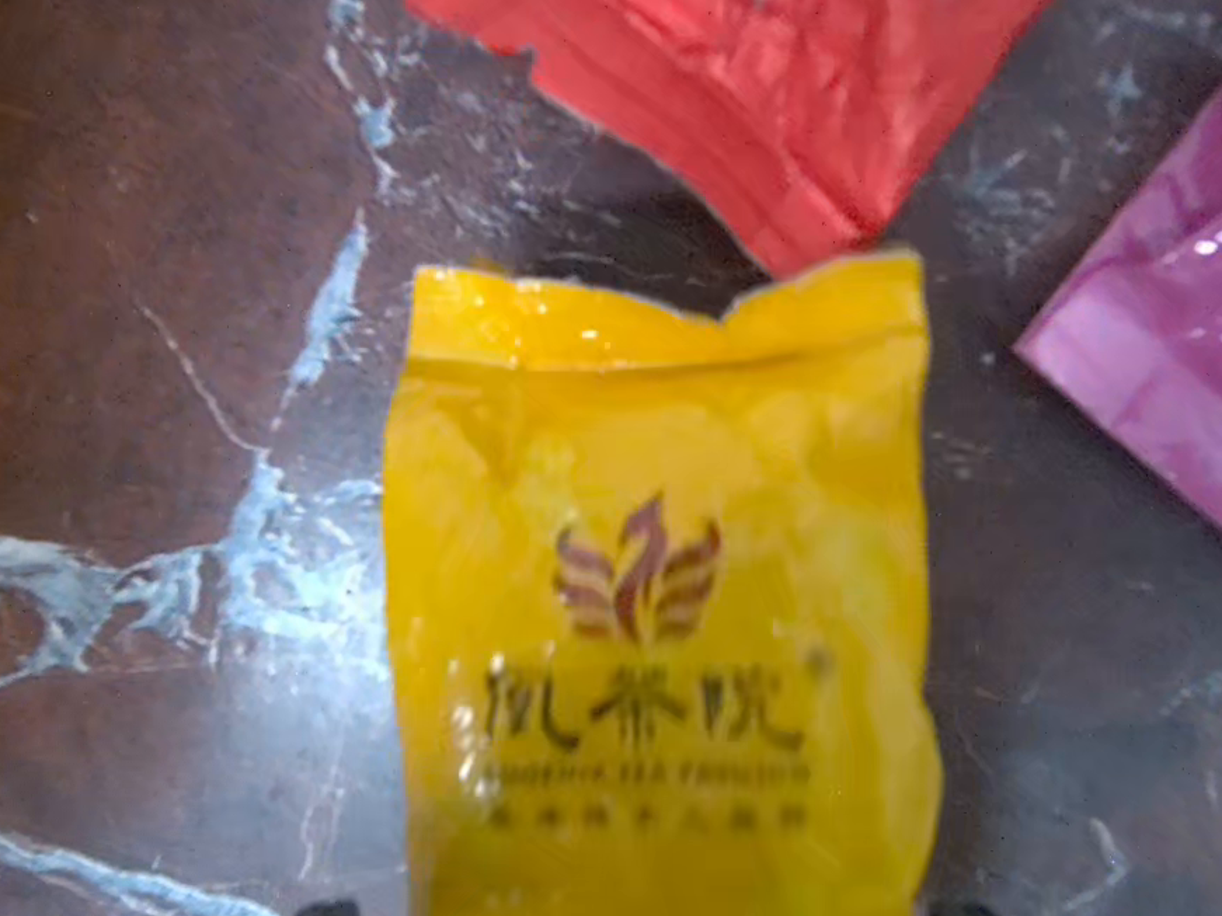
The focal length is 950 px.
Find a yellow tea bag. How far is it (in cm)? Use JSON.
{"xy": [655, 476], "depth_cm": 9.0}
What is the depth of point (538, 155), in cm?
11.6
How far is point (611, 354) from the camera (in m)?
0.097
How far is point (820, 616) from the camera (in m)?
0.088
